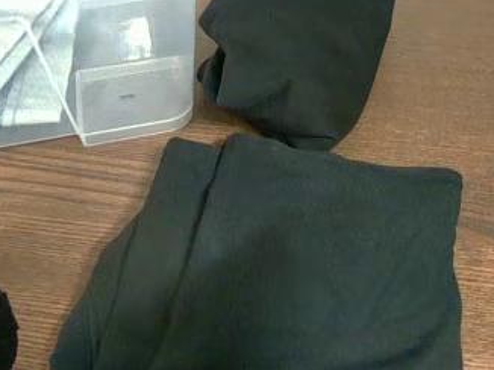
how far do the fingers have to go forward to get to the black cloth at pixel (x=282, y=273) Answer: 10.9cm forward.
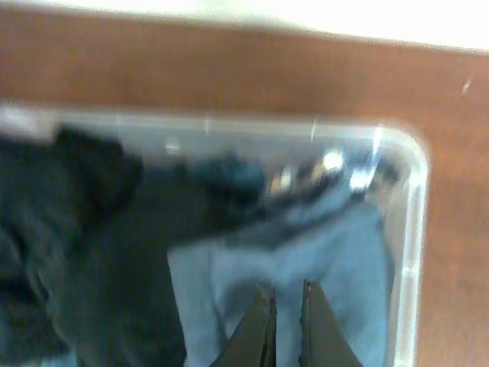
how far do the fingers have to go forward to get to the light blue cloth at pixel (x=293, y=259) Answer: 10.2cm forward.
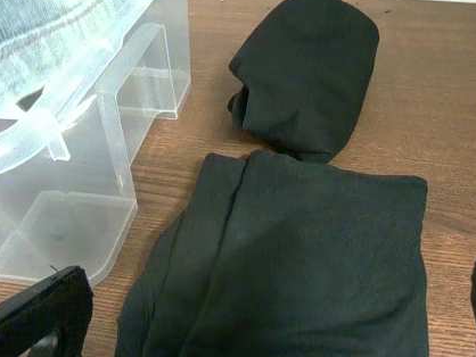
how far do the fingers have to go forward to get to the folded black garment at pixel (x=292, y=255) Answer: 10.9cm forward.
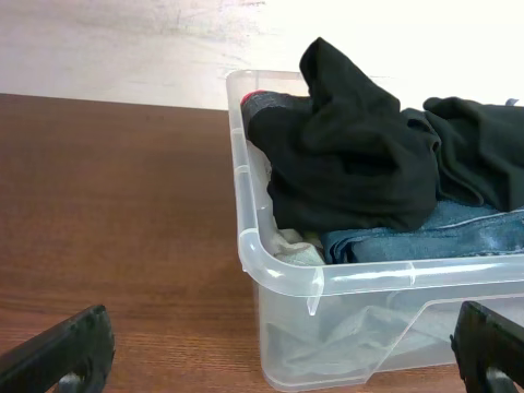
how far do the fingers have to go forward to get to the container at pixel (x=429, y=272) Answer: 5.7cm forward.
